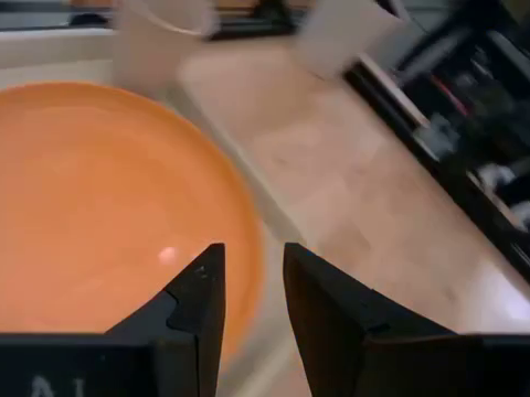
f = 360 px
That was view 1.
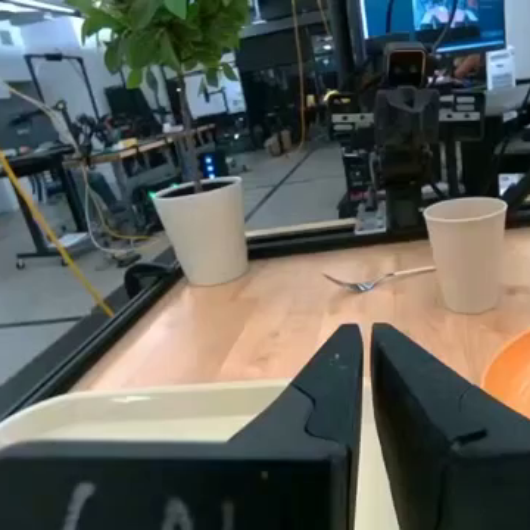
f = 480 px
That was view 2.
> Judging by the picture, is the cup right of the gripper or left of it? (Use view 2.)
Right
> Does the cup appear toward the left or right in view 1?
Left
